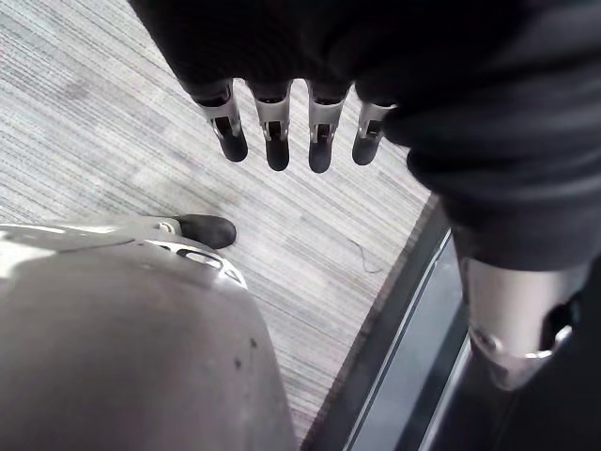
- camera to the spot at pixel (431, 402) longer than camera to the spot at pixel (68, 335)?
- yes
- How far away does the spot at pixel (416, 249) sit from the point where this was shot? (in cm) Roughly is fine. Say it as you would aloud.
- sixty-five centimetres
- How far into the scene is the spot at pixel (129, 47), counting from the camera? (in cm) Roughly is fine. Say it as you would aloud.
- fifty-one centimetres
- Q: distance between the spot at pixel (100, 155) and the spot at pixel (337, 204)? (in cm) Roughly is fine. Say it as you would aloud.
- forty-five centimetres
